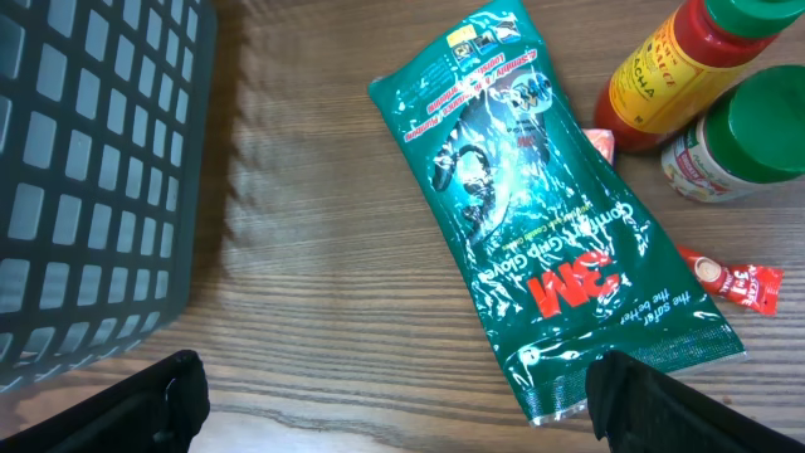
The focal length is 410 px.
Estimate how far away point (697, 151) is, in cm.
26.6
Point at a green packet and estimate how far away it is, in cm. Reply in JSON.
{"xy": [585, 290], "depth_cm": 27.1}
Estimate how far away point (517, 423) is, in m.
0.305
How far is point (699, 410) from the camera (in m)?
0.066
